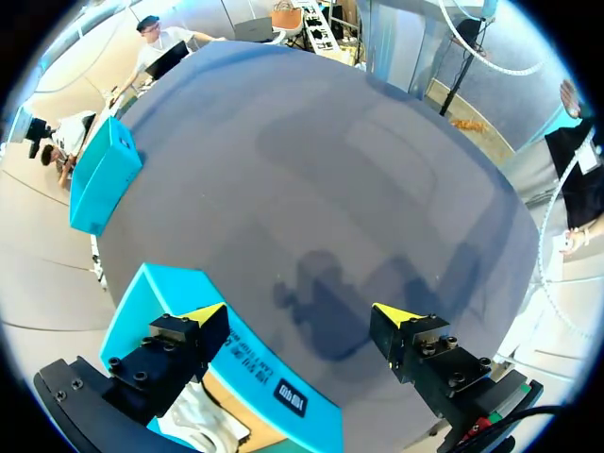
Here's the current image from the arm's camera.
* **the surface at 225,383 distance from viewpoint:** 15.6 centimetres.
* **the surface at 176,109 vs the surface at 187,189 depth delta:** 9.8 centimetres.
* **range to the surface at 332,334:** 28.5 centimetres.
